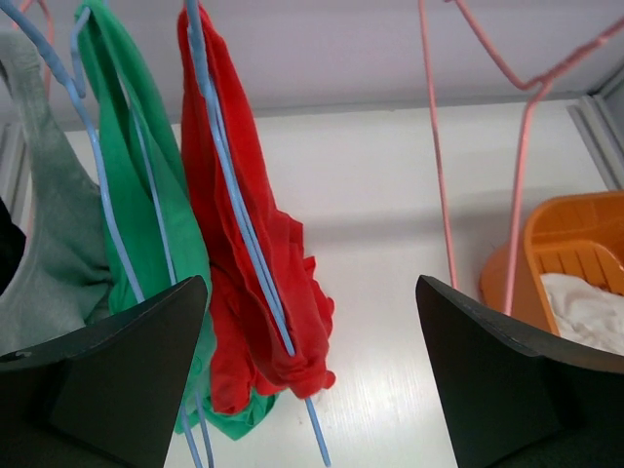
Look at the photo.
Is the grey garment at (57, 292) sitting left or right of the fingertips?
Left
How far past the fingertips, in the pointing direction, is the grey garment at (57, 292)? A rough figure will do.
8 cm
